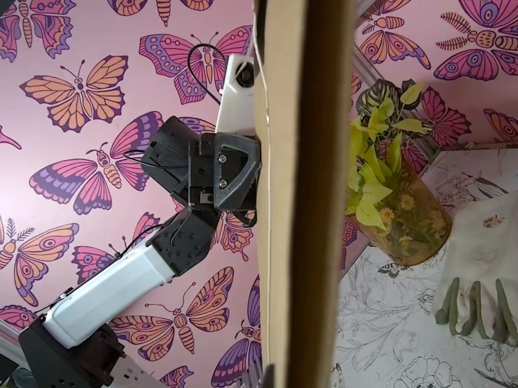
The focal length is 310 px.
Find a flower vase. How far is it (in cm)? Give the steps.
Position in the image: (414, 235)
Endpoints: (379, 247), (433, 194)
Size in pixels = sqrt((433 - 379)**2 + (247 - 194)**2) = 76 px
Physical size ~ 13.8 cm
Distance = focal length * physical size / size in pixels = 310 * 13.8 / 76 = 56.3 cm
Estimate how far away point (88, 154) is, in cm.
70.9
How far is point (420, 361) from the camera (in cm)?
47.2
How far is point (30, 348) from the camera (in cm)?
39.1
